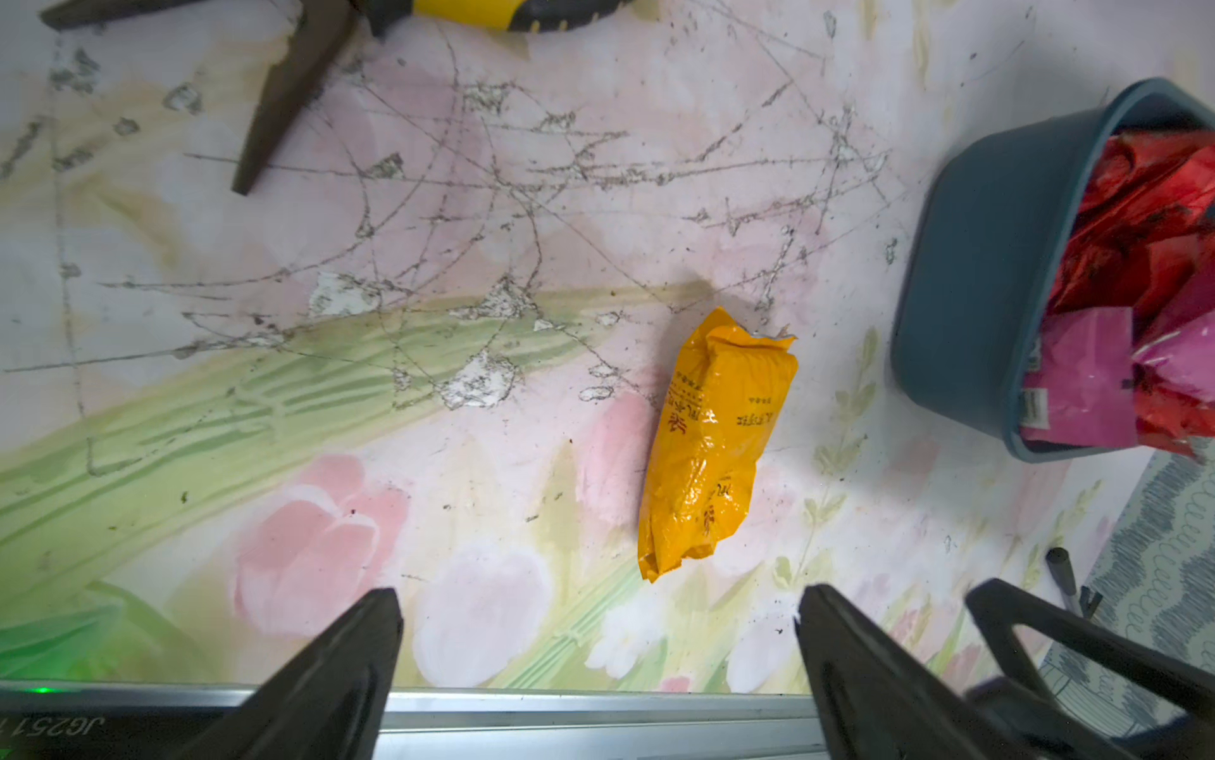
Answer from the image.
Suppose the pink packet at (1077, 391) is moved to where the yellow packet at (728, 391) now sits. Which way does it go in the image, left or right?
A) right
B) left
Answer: B
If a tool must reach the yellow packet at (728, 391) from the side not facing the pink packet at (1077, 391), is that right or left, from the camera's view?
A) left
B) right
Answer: A
